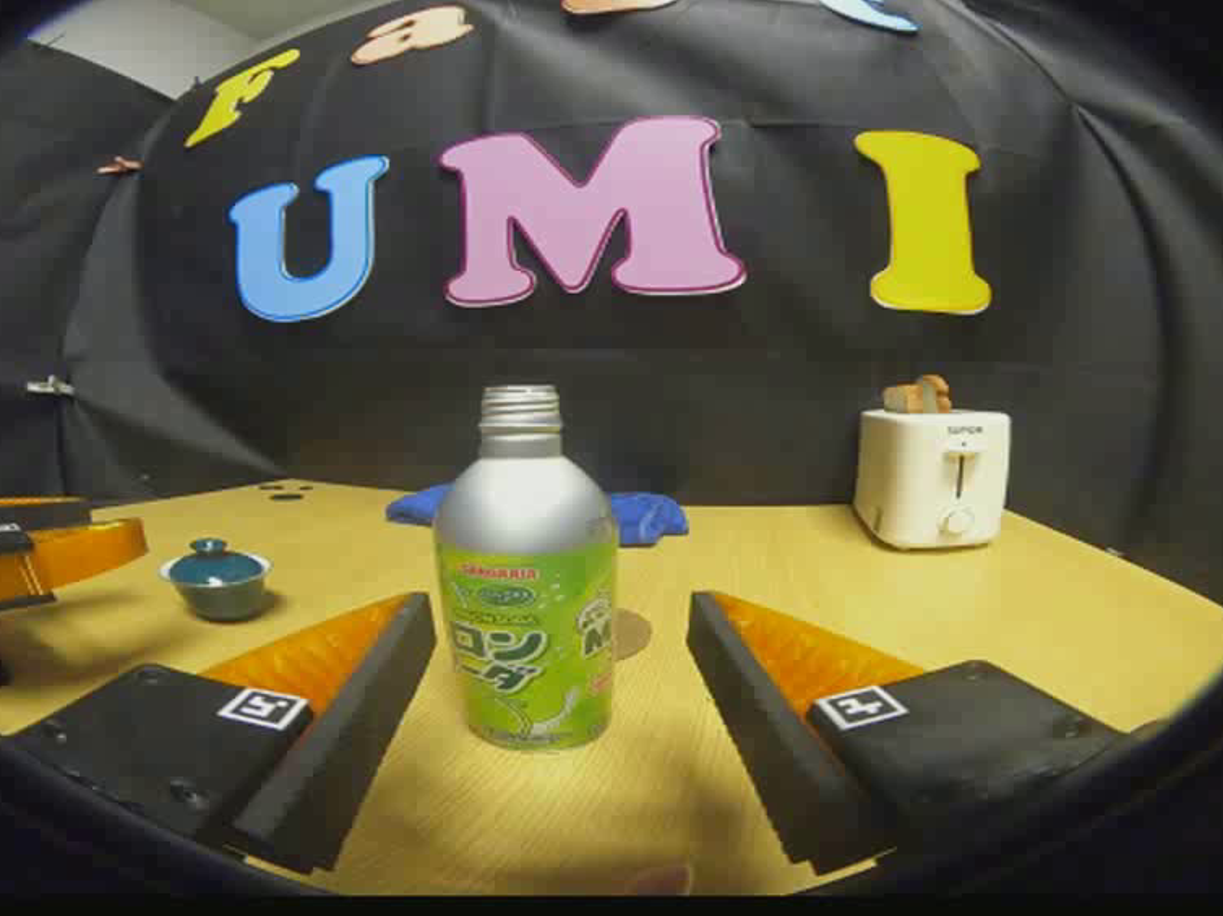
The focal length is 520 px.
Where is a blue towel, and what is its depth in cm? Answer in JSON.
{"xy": [649, 516], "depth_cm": 57.1}
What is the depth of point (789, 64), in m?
0.535
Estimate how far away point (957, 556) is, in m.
0.390
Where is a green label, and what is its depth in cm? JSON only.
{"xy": [527, 600], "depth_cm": 18.2}
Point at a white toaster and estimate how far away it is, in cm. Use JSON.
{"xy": [930, 459], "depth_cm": 40.7}
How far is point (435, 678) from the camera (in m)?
0.266
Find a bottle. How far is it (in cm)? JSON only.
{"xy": [527, 527], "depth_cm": 18.2}
